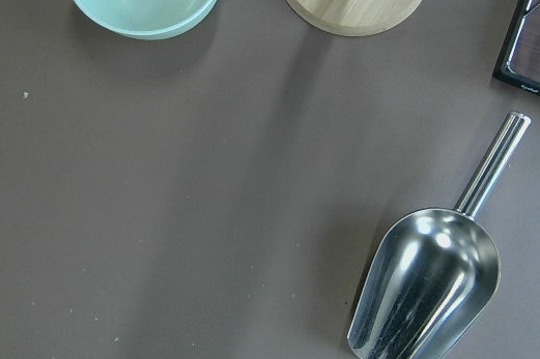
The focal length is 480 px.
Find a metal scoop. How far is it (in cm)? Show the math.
Position in the image: (434, 272)
Edges: (409, 214), (499, 274)
Apparent span = √((499 − 409)² + (274 − 214)²) = 108 px
Actual span ≈ 8.2 cm
Depth = focal length × actual span ÷ apparent span = 480 × 8.2 ÷ 108 = 36.4 cm
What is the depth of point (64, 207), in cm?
41.7
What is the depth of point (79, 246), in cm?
41.2
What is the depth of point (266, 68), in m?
0.441
